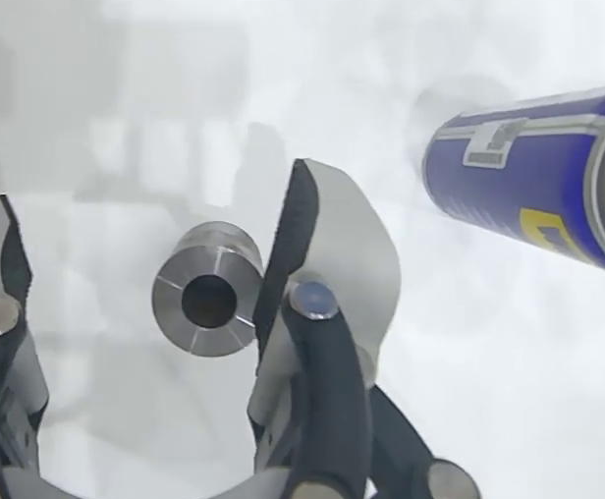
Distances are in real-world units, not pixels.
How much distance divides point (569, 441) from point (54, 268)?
8.92 inches

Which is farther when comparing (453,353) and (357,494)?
(453,353)

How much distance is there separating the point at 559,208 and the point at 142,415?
0.593ft

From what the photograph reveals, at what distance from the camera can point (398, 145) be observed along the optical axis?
0.653ft

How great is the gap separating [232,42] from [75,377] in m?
0.16

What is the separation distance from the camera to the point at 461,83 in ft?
0.64

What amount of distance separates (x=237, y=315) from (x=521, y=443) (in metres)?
0.14

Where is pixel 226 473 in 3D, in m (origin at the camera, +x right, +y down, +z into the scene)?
(-0.035, 0.101, 0.229)

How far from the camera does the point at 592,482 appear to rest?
0.793 feet

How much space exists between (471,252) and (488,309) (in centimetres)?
2.4

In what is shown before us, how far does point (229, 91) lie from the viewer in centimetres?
18.7

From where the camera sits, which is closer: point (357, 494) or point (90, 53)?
point (357, 494)

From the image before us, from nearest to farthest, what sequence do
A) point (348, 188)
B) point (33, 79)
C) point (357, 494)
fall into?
point (357, 494) → point (348, 188) → point (33, 79)

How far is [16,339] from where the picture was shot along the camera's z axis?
0.07m

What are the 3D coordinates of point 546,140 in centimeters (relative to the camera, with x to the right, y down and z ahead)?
(5.8, -2.6, 12.9)

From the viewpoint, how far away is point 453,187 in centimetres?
18.0

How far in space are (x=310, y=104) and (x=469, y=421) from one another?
145mm

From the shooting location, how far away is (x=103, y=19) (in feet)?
0.57

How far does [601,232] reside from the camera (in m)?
0.12

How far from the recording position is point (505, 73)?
0.20m

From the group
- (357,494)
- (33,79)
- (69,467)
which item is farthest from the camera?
(69,467)

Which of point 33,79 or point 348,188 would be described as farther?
point 33,79

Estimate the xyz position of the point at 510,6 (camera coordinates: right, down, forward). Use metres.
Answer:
(0.078, -0.090, 0.190)
